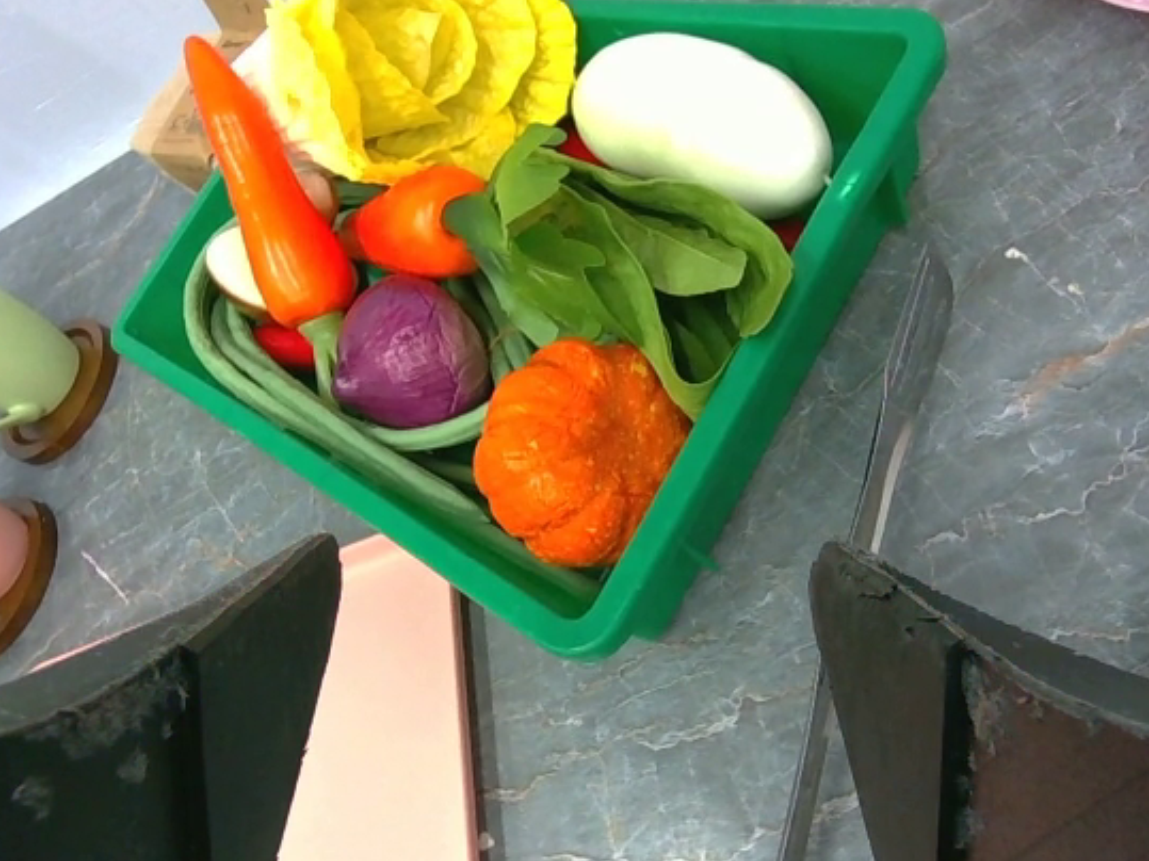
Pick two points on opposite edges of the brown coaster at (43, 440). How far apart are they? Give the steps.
Real size ≈ 10.4 cm
Opposite edges: (29, 463), (105, 328)
Size in pixels = √((105 - 29)² + (463 - 328)²) = 155 px
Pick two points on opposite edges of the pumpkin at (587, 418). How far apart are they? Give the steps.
Real size ≈ 7.4 cm
Opposite edges: (522, 537), (628, 345)
Size in pixels = √((628 - 522)² + (537 - 345)²) = 219 px
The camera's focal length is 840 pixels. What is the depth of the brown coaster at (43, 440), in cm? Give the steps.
Depth = focal length × real size / size in pixels = 840 × 10.4 / 155 = 56.4 cm
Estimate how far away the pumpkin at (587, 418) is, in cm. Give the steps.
Depth = focal length × real size / size in pixels = 840 × 7.4 / 219 = 28.4 cm
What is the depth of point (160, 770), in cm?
8.8
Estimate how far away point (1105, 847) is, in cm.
6.8
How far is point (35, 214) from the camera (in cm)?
73.8
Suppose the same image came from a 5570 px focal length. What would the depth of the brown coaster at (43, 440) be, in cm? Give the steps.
Depth = focal length × real size / size in pixels = 5570 × 10.4 / 155 = 373.7 cm
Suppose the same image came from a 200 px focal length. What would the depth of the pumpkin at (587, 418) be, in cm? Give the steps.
Depth = focal length × real size / size in pixels = 200 × 7.4 / 219 = 6.8 cm
